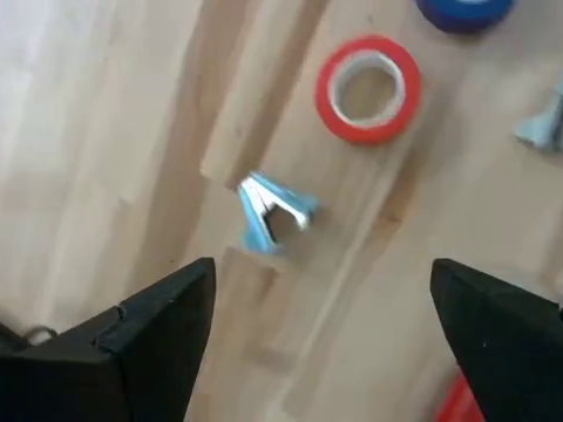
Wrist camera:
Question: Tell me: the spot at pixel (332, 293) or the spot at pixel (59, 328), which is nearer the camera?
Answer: spot at pixel (332, 293)

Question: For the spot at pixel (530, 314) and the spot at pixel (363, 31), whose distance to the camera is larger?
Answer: spot at pixel (363, 31)

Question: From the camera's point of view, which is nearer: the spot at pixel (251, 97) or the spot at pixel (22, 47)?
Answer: spot at pixel (251, 97)

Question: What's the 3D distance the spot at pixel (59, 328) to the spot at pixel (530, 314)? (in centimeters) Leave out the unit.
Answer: 39.0

